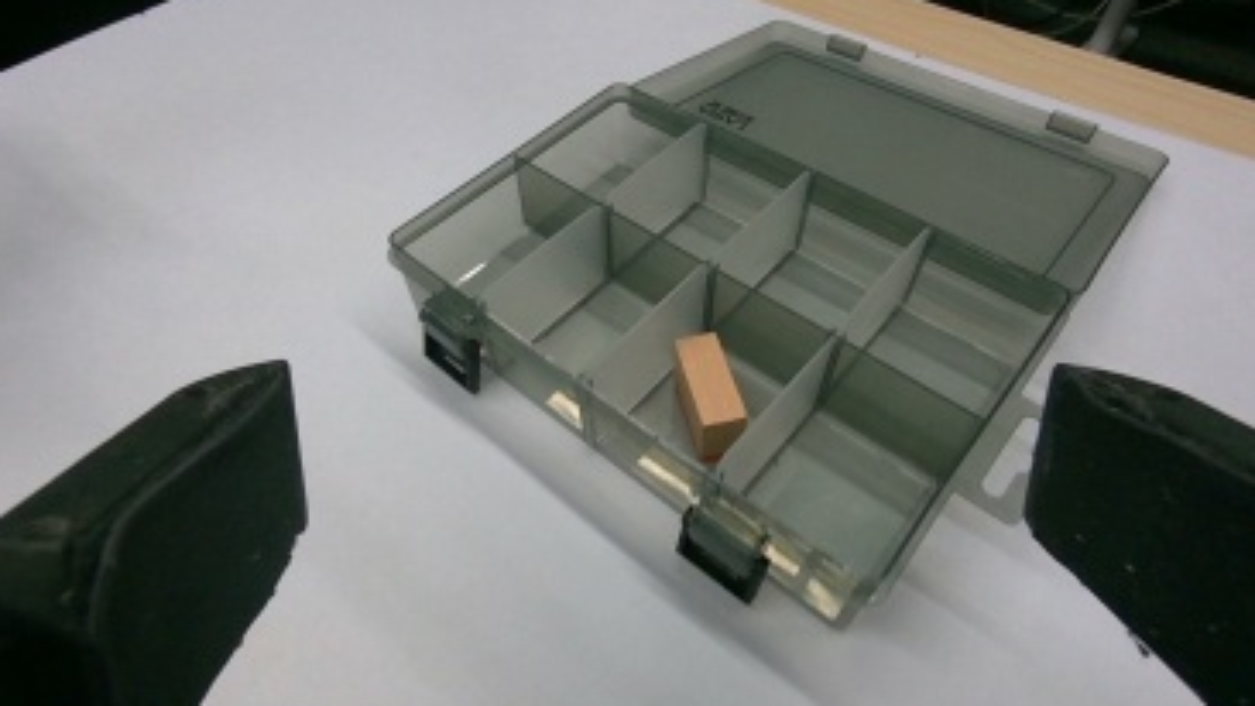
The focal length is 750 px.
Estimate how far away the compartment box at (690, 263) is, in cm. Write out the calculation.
Actual size ~ 20.4 cm
Opposite edges: (483, 174), (1028, 408)
Size in pixels = sqrt((1028 - 483)**2 + (408 - 174)**2) = 593 px
Depth = focal length * actual size / size in pixels = 750 * 20.4 / 593 = 25.8 cm
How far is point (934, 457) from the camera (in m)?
0.234
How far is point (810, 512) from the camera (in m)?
0.237
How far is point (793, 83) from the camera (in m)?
0.372
